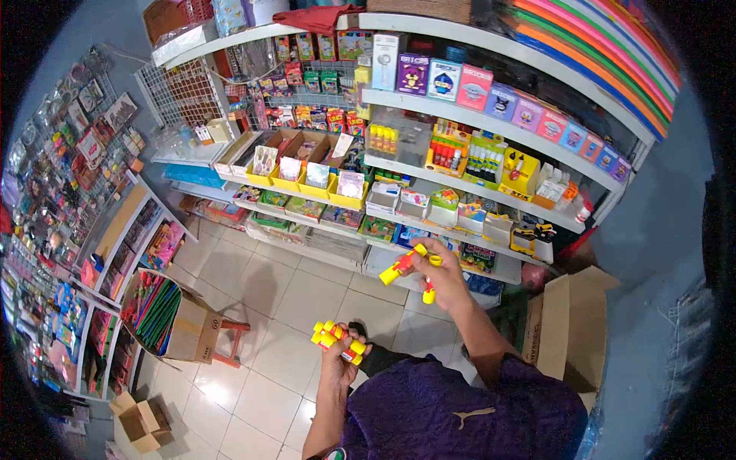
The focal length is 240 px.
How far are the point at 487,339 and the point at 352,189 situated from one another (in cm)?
81.9

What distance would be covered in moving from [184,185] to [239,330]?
1.345m

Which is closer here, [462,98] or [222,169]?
[462,98]

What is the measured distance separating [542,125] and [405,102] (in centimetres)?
39.4

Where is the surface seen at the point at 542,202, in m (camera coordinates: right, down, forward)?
(0.631, -0.110, 0.632)

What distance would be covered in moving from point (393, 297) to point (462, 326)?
121.2cm

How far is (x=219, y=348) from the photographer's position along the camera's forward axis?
124.7 cm

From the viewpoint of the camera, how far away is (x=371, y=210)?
1073 millimetres

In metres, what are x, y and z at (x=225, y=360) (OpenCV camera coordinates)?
(-0.876, 0.822, 1.193)

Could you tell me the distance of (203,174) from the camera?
4.229 feet

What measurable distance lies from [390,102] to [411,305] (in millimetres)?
1304

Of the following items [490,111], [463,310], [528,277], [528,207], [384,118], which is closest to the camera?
[463,310]

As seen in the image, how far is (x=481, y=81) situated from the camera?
1.448 feet

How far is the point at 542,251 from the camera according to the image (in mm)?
845

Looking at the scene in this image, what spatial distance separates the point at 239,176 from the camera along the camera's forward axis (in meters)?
1.130

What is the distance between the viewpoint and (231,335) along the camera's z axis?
1374 millimetres

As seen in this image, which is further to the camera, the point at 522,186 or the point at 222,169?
the point at 222,169

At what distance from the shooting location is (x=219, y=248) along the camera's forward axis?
5.688ft

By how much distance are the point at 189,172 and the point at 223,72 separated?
0.763 m

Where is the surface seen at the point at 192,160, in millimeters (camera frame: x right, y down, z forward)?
(-1079, -474, 1178)

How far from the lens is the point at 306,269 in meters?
1.624

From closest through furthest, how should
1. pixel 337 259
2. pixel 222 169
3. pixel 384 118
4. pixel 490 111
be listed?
pixel 490 111 < pixel 384 118 < pixel 222 169 < pixel 337 259

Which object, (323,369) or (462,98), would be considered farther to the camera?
(462,98)
